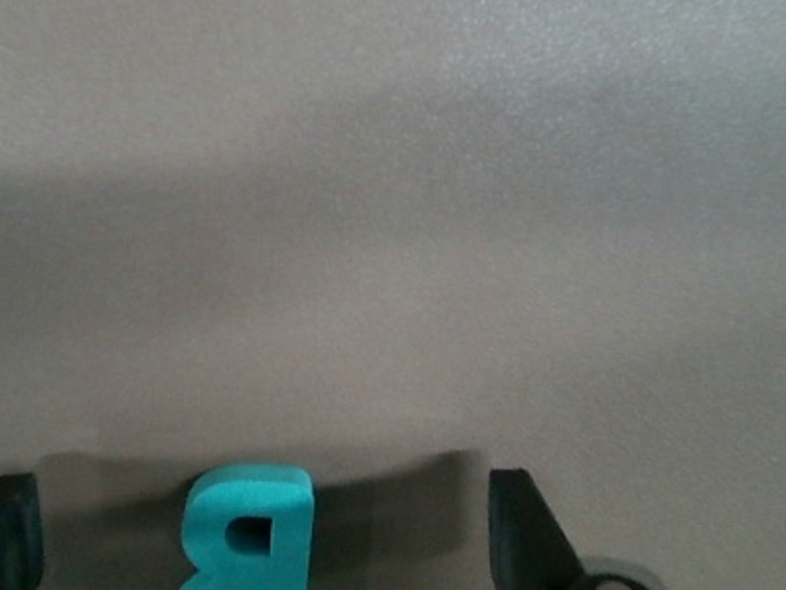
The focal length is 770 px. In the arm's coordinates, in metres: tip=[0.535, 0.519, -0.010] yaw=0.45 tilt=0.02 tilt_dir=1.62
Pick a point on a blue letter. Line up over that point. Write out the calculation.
Blue letter: at (247, 512)
Going straight down, the gripper lands at: (266, 482)
Gap right in the image ≈ -0.003 m
Gap up in the image ≈ 0.004 m
Image right, in the arm's axes = (cos(yaw), sin(yaw)) = (cos(0.45), sin(0.45)) = (0.900, 0.435)
Image up, in the arm's axes = (-sin(yaw), cos(yaw)) = (-0.435, 0.900)
Move = gap right · image right + gap up · image up = -0.003 · (0.900, 0.435) + 0.004 · (-0.435, 0.900) = (-0.004, 0.002) m
New position = tip + move = (0.535, 0.519) + (-0.004, 0.002) = (0.531, 0.521) m
Length of the move = √((-0.004)² + 0.002²) = 0.004 m
Lined up before moving (within 0.02 m)? 0.004 < 0.02, so yes
